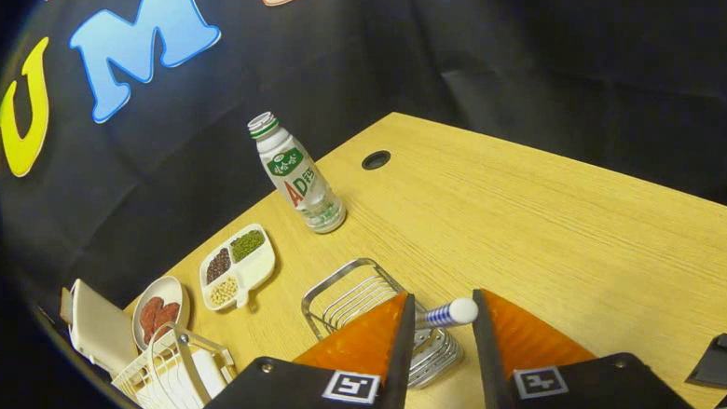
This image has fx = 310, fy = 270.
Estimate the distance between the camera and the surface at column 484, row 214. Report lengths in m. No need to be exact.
0.34

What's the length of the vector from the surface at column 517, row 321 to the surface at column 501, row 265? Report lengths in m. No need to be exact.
0.19

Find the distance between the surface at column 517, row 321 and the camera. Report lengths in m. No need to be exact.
0.10

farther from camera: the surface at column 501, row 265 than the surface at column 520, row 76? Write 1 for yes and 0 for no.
0

